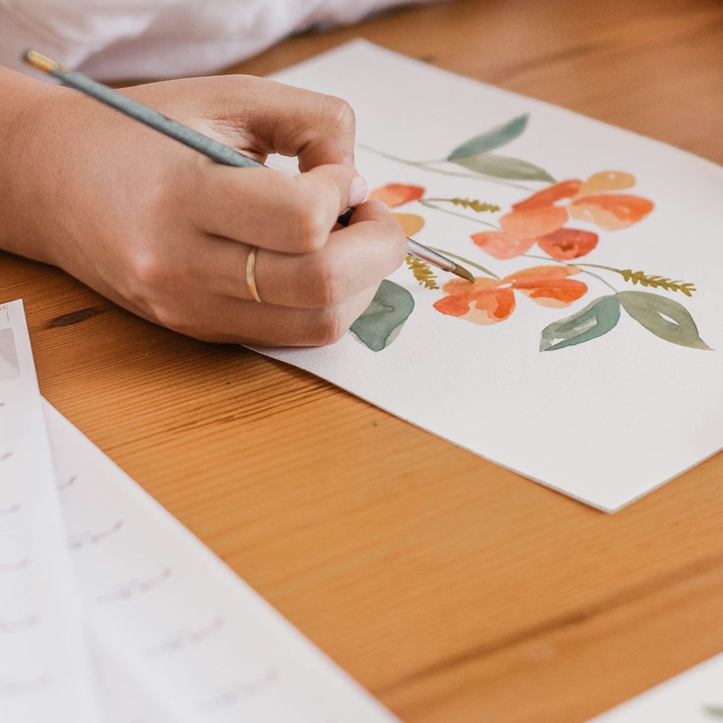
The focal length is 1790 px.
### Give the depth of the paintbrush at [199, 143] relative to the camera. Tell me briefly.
About 0.594 meters.

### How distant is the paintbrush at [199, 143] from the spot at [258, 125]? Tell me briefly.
Approximately 0.054 meters.

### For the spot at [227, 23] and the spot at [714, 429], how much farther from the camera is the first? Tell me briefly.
Approximately 0.233 meters.

